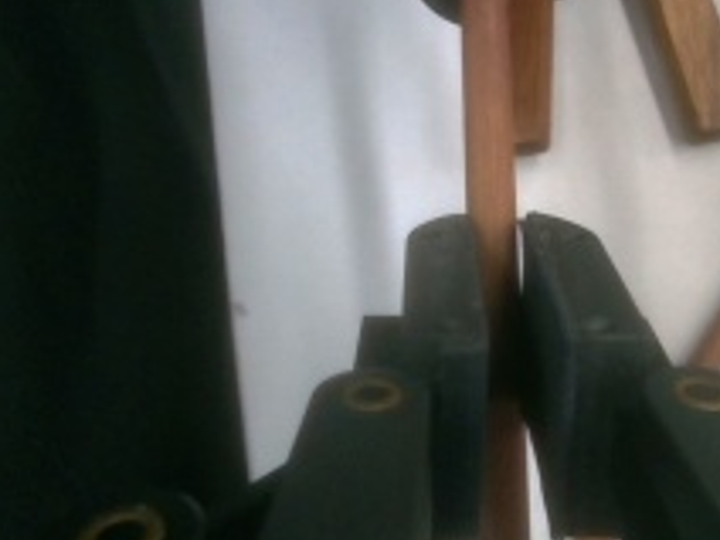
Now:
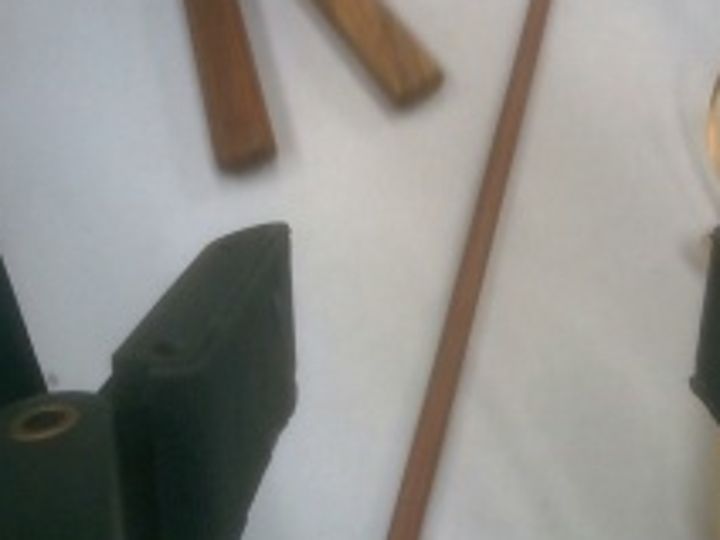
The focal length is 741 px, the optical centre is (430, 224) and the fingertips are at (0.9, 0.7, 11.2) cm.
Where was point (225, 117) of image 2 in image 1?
[514, 96]
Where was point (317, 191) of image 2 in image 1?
[571, 200]
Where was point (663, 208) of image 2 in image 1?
out of view
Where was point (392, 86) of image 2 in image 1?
[699, 117]
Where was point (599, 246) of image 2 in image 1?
out of view
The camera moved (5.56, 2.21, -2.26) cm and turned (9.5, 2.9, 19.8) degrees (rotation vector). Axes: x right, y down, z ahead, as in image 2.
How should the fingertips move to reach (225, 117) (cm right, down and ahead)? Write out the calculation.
In image 1: (514, 96)
Lens distortion: small
Corrected for the turn = (514, 96) rotated by (-9.5, -2.9, -19.8) degrees = (449, 204)
Shift in x = 449 - 225 = 224 px
Pixels from centre = 449 - 430 = 19 px
Depth = (focal length * move right - pixels from centre * move ahead) / shift = (741 * 5.56 - 19 * (-2.26)) / 224 = (4119.96 - (-42.94)) / 224 = 4162.9 / 224 = 18.6 cm
Right of the camera = (x - centre x) * depth / focal length = (225 - 430) * 18.6 / 741 = -5.1 cm
Down from the camera = (y - centre y) * depth / focal length = (117 - 224) * 18.6 / 741 = -2.7 cm
From the fingertips = (right, down, depth) - fingertips = (-5.1, -2.7, 18.6) - (0.9, 0.7, 11.2) = (-6.0, -3.4, 7.4) cm
If I closed now, would that point be between the fingertips? no
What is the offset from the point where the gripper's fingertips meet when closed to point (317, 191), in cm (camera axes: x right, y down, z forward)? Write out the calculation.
In image 1: (571, 200)
Lens distortion: small
Corrected for the turn = (571, 200) rotated by (-9.5, -2.9, -19.8) degrees = (538, 281)
Shift in x = 538 - 317 = 221 px
Pixels from centre = 538 - 430 = 108 px
Depth = (focal length * move right - pixels from centre * move ahead) / shift = (741 * 5.56 - 108 * (-2.26)) / 221 = (4119.96 - (-244.08)) / 221 = 4364.04 / 221 = 19.7 cm
Right of the camera = (x - centre x) * depth / focal length = (317 - 430) * 19.7 / 741 = -3.0 cm
Down from the camera = (y - centre y) * depth / focal length = (191 - 224) * 19.7 / 741 = -0.9 cm
From the fingertips = (right, down, depth) - fingertips = (-3.0, -0.9, 19.7) - (0.9, 0.7, 11.2) = (-3.9, -1.6, 8.5) cm
If I closed now, would that point be between the fingertips? no
